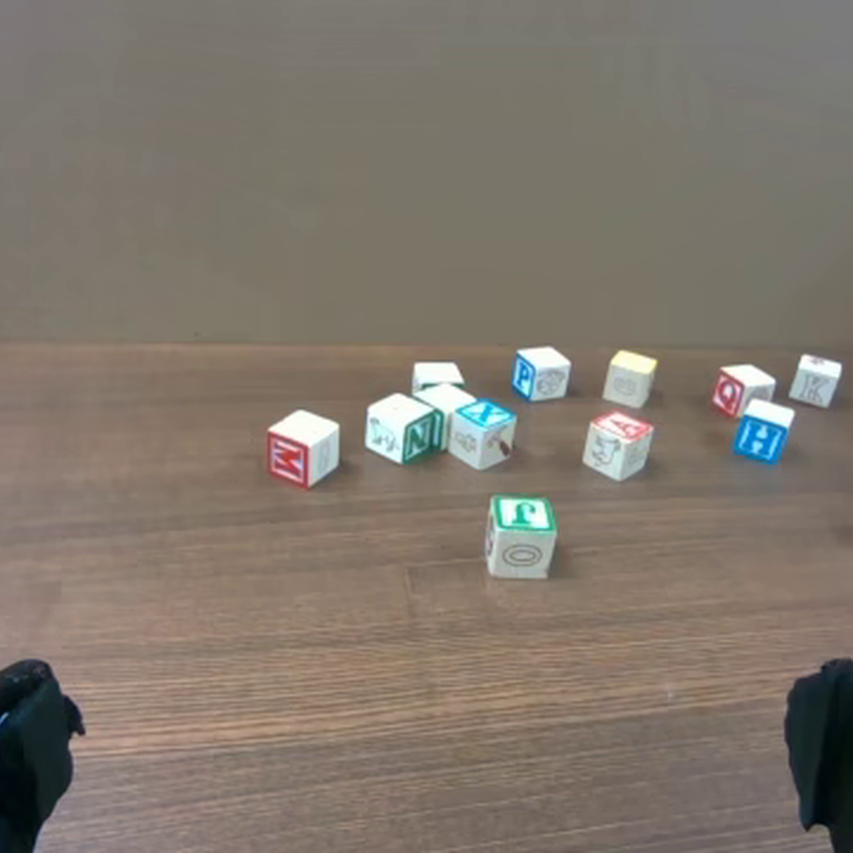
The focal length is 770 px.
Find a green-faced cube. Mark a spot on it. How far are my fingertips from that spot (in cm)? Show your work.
Where the fingertips would meet: at (434, 701), depth: about 9.5 cm
Green-faced cube: at (406, 425), depth: about 46.3 cm
Ahead = object depth - fingertip depth = 46.3 - 9.5 = 36.8 cm
Right of the fingertips: about -2.0 cm
Down from the fingertips: about -3.6 cm
Distance = sqrt(ahead^2 + right^2 + down^2) = sqrt(36.8^2 + (-2.0)^2 + (-3.6)^2) = 37.0 cm
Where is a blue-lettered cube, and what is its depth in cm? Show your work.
Location: (764, 425)
Edge pixels: (754, 459), (772, 402)
Span in pixels = sqrt((772 - 754)^2 + (459 - 402)^2) = 60 px
Real span: about 4.0 cm
Depth = focal length * real span / span in pixels = 770 * 4.0 / 60 = 51.3 cm
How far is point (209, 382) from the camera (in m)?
0.542
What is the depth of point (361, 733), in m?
0.299
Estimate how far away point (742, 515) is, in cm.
46.0
